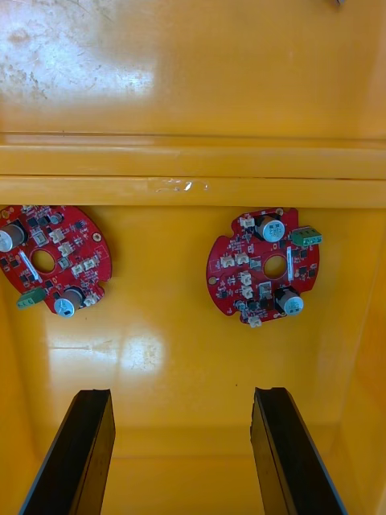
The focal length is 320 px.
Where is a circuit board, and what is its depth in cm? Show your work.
Location: (236, 270)
Edges: (207, 276), (318, 255)
Span in pixels = √((318 - 207)² + (276 - 255)²) = 113 px
Actual span ≈ 8.9 cm
Distance from the camera = focal length × actual span / span in pixels = 320 × 8.9 / 113 = 25.2 cm
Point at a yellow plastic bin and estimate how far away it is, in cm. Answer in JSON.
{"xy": [229, 109], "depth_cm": 21.0}
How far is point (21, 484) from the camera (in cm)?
28.9
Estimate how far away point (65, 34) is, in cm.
19.3
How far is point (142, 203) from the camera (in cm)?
16.6
